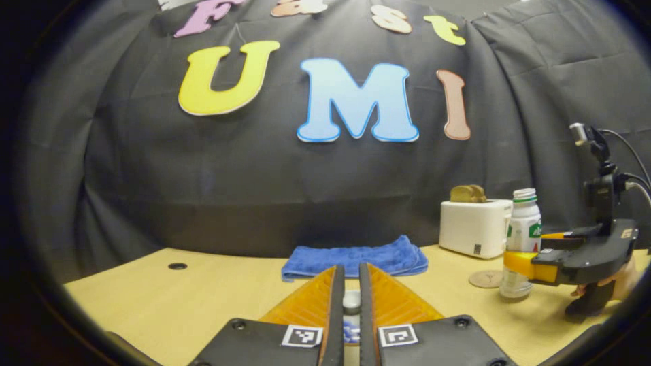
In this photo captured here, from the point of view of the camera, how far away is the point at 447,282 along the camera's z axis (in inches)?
14.60

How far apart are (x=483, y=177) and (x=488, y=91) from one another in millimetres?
449

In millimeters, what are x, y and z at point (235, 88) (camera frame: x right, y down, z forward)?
(-293, -331, 587)

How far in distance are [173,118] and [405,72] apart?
0.824 metres

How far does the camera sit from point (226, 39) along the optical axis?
594mm

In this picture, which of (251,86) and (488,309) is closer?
(488,309)

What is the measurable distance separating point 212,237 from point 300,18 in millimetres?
962

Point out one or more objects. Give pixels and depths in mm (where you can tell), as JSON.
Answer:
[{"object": "teapot lid", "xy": [352, 324]}, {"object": "coaster", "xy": [486, 278], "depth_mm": 331}]

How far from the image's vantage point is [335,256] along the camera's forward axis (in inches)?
21.78

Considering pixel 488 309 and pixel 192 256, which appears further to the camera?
pixel 192 256

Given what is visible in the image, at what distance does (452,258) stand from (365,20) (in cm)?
104.9

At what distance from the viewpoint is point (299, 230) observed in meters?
0.606

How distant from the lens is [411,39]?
0.663 m

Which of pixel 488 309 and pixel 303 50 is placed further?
pixel 303 50

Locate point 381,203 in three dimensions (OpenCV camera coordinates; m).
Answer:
(0.164, 0.068, 0.618)

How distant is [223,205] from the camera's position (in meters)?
0.577

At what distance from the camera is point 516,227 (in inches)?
8.66

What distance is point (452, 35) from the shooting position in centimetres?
69.0
